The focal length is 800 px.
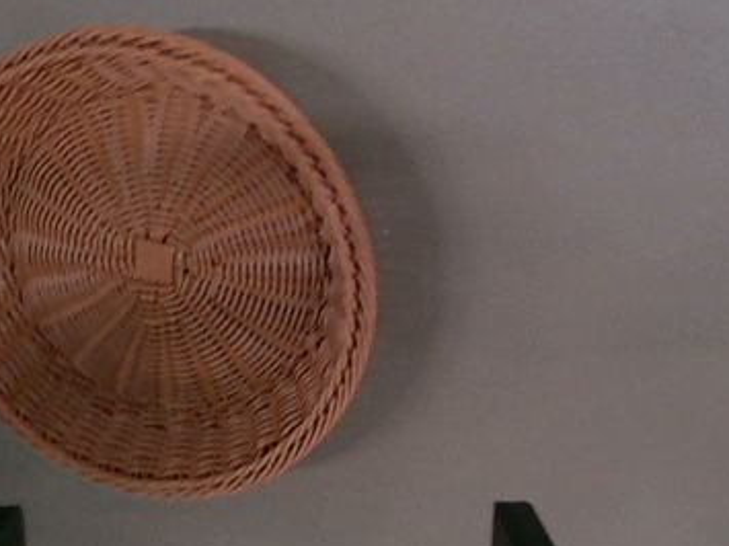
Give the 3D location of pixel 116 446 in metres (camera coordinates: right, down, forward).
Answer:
(-0.165, 0.115, 0.534)

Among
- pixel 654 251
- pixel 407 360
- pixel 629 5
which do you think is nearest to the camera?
pixel 629 5

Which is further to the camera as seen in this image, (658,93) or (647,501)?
(647,501)

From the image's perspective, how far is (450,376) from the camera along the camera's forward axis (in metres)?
0.515

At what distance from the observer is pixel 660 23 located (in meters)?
0.428

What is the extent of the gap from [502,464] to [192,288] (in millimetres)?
233

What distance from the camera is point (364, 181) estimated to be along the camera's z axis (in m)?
0.485

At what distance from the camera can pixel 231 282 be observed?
50.3 cm

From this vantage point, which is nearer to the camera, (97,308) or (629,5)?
(629,5)

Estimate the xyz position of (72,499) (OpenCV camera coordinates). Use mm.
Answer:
(-219, 170, 604)

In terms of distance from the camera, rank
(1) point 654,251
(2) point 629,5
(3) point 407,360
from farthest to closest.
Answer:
(3) point 407,360, (1) point 654,251, (2) point 629,5

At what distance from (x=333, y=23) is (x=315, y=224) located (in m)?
0.120

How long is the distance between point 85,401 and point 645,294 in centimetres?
37.2

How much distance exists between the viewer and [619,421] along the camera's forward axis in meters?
0.504

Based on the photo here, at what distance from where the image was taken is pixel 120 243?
51.0cm

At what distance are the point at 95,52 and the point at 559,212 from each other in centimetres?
27.9

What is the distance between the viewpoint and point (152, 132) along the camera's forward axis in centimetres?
48.2

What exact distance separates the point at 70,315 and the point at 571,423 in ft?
1.104

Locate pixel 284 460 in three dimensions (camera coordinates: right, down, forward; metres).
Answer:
(-0.049, 0.115, 0.493)

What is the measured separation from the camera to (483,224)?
18.92 inches

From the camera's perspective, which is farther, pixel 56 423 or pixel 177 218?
pixel 56 423

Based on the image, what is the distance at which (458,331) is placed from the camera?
1.656 feet

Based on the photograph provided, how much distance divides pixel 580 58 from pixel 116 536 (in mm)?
474
